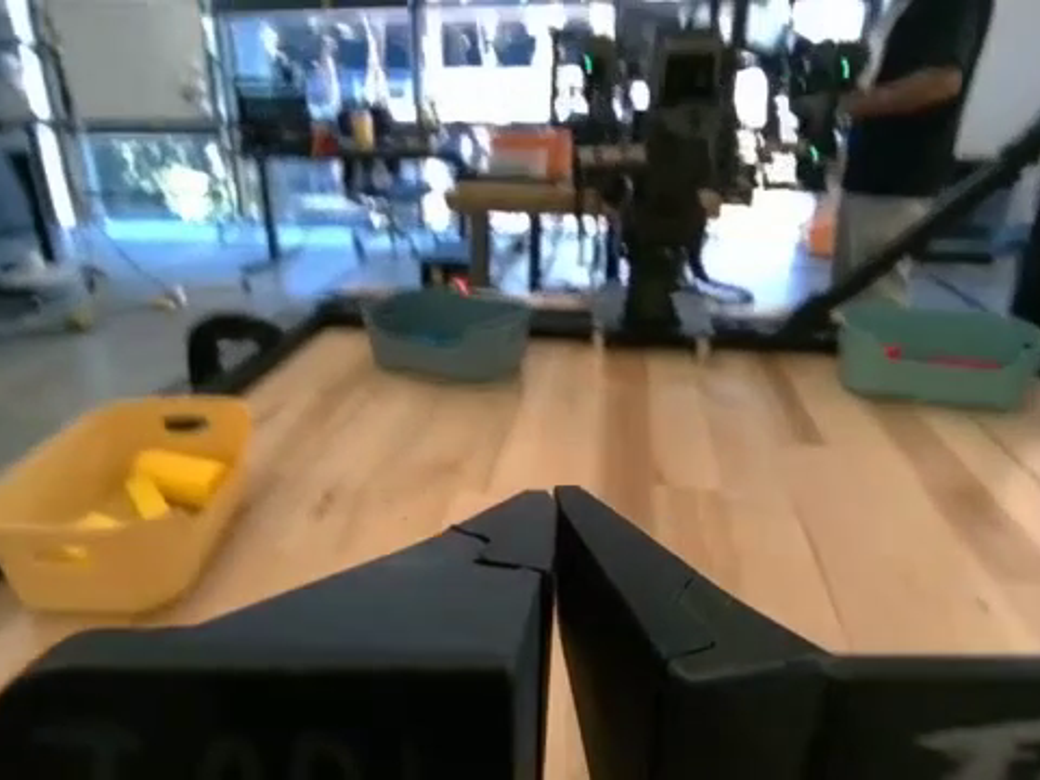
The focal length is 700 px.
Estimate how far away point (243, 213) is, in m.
4.688
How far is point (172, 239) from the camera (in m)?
4.791
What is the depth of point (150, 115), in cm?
453.3
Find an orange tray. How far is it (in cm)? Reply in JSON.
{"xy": [40, 536], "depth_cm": 33.5}
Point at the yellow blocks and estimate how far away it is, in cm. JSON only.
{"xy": [163, 482], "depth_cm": 43.8}
